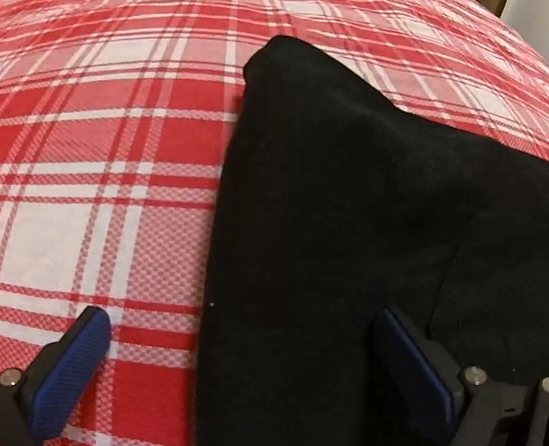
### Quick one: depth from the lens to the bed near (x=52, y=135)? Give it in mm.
148

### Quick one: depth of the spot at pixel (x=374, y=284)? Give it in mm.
109

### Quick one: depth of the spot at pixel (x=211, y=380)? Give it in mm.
90

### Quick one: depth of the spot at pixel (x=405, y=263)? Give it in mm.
114

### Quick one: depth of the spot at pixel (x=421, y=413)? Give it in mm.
71

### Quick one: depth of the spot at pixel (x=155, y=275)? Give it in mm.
123

